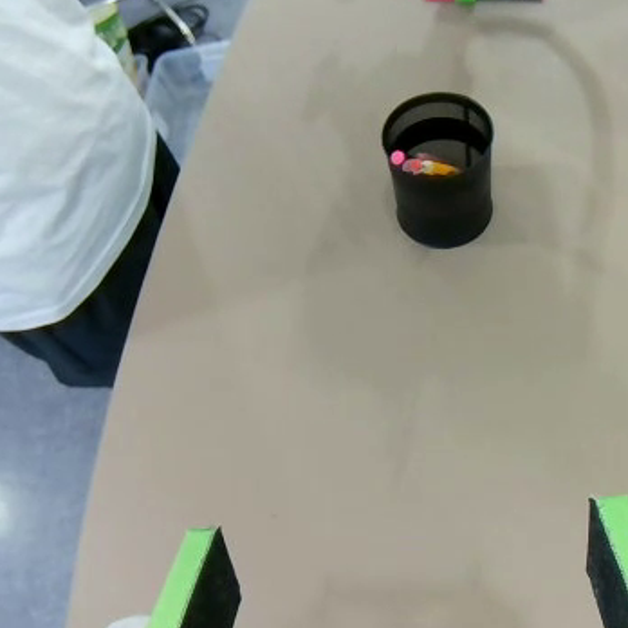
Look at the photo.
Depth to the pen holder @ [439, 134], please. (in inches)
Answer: 19.9in.
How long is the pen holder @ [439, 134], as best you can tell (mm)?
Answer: 126mm.
